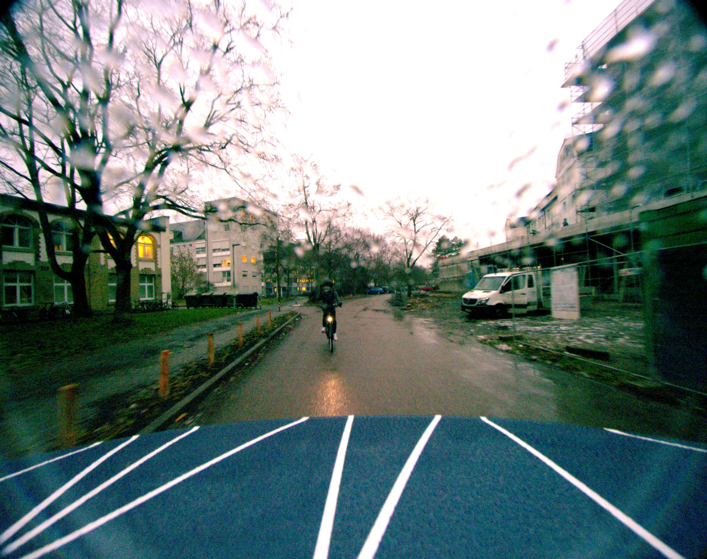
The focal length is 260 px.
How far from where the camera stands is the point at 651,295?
141 inches

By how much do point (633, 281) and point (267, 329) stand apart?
9752 mm

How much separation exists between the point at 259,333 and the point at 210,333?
1834 mm

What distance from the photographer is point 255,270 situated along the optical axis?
54732 mm

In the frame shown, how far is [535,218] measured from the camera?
6442cm

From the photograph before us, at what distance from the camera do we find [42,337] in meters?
8.73

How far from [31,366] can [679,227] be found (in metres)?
12.7

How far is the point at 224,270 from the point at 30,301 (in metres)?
35.1

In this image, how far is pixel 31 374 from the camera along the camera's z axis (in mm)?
5097

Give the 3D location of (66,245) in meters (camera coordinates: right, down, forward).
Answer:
(-20.31, -2.36, 18.14)

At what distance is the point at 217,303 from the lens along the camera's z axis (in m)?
21.8

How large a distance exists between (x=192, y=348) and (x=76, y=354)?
8.66 feet

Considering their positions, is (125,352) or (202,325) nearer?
(125,352)

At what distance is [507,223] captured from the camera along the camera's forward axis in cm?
8028

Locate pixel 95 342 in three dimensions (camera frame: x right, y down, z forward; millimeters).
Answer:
(-8024, 1967, 7890)

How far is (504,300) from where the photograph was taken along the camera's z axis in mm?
12316

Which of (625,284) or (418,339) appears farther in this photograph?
(418,339)

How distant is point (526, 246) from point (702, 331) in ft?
85.9

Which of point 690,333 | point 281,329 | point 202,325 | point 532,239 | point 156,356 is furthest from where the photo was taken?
point 532,239

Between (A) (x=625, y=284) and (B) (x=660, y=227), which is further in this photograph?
(B) (x=660, y=227)

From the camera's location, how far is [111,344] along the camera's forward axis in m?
7.56

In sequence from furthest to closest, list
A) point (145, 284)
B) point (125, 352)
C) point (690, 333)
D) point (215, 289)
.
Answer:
point (215, 289)
point (145, 284)
point (125, 352)
point (690, 333)

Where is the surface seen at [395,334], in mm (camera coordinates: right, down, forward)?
(1538, 2026, 9466)
